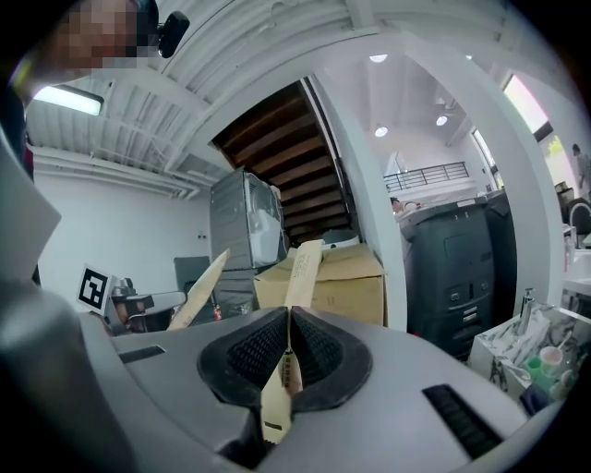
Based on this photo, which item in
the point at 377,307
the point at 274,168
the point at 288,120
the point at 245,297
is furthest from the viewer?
the point at 274,168

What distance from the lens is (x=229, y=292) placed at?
104.3cm

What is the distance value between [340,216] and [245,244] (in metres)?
1.73

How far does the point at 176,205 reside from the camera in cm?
199.6

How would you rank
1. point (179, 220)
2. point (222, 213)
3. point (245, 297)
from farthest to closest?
1. point (179, 220)
2. point (222, 213)
3. point (245, 297)

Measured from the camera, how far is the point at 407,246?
70.4cm

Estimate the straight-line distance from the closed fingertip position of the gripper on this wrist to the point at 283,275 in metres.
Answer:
0.62

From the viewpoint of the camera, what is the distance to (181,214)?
206.0cm

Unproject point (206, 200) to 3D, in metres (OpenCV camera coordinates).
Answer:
(-1.807, -0.727, 2.533)

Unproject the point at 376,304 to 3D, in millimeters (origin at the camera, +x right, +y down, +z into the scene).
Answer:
(255, 213, 376)

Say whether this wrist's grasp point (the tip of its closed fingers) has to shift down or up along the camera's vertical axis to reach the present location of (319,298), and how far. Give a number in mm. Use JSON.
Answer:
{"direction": "down", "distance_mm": 160}

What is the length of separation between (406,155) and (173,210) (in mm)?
7301

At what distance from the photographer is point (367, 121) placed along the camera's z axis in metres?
3.72

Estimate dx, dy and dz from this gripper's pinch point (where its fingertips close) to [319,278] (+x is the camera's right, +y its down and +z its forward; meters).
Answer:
(0.090, 0.091, 0.354)

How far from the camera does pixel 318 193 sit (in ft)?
6.67

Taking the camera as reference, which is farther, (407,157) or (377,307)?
(407,157)

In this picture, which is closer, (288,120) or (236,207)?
(236,207)

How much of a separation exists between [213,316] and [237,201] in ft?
6.67

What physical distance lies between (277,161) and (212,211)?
3.306ft

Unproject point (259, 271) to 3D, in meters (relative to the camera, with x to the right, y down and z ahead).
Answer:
(-0.251, 0.251, 0.974)

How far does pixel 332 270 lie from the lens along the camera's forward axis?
51.6 centimetres

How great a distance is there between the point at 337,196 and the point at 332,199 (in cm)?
7.9

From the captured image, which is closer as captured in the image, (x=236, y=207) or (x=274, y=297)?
(x=274, y=297)

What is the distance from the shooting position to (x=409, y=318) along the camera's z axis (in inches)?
25.01

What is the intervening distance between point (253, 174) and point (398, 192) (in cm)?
569.4

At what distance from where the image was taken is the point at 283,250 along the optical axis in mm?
1272

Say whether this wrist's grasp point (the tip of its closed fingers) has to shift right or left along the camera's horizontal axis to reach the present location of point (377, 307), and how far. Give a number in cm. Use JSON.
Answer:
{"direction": "right", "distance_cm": 26.7}
